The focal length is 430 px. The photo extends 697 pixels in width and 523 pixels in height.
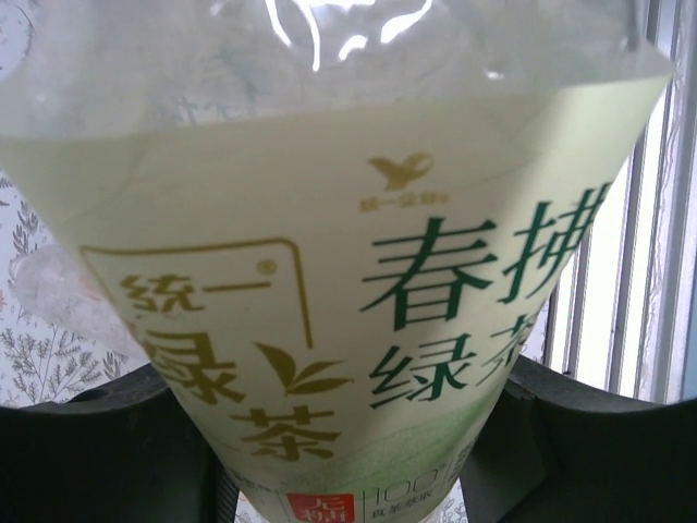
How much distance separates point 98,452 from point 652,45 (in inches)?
15.51

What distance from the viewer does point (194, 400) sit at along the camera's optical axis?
6.7 cm

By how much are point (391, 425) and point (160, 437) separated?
0.04 metres

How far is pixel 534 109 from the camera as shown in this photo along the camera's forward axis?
4.2 cm

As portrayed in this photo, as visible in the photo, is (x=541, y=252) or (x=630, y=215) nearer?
(x=541, y=252)

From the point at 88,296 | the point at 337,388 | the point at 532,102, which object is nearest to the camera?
the point at 532,102

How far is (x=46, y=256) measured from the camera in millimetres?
376

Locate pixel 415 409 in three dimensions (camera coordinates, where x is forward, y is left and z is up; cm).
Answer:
(6.8, -1.1, -2.3)

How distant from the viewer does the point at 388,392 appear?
6.4 cm

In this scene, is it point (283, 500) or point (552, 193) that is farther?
point (283, 500)

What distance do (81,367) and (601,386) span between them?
423 millimetres

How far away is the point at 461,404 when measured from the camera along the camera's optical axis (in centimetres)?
7.1

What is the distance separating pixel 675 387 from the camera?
0.30 meters

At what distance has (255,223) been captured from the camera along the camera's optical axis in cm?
4.6

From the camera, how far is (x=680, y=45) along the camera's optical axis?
11.70 inches

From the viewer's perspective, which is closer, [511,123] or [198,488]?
[511,123]

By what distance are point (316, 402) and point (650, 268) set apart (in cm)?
32.6

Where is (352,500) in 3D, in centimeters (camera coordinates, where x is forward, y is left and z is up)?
(8.1, -0.2, -4.6)

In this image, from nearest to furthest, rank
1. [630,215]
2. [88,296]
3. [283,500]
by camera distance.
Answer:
1. [283,500]
2. [630,215]
3. [88,296]

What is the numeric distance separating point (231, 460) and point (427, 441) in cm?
3.8

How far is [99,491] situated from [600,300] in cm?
33.2

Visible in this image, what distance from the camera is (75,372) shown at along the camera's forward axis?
37.3cm

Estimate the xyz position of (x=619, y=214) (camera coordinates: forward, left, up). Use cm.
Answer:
(30.4, -19.8, 3.5)
